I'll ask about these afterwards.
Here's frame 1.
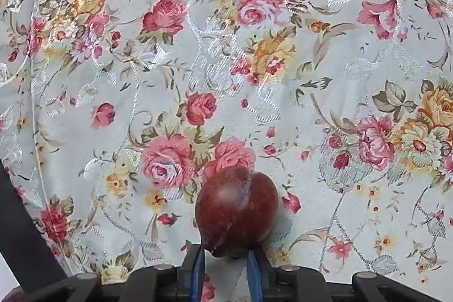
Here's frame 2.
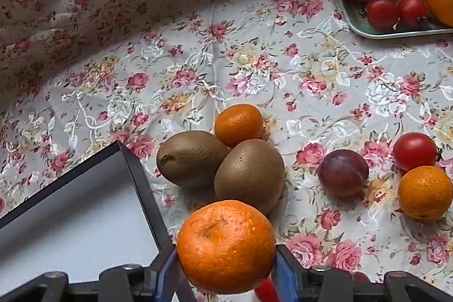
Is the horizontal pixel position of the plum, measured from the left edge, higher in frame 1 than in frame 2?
no

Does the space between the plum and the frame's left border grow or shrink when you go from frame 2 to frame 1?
shrink

